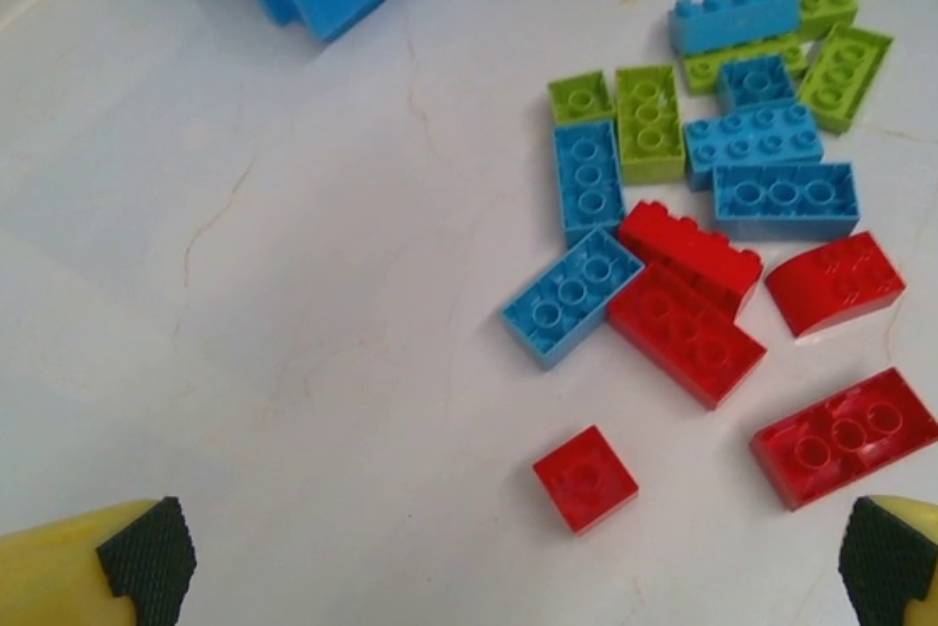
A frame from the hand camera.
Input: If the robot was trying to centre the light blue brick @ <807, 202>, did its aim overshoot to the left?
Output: yes
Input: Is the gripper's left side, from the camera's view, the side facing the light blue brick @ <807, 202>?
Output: no
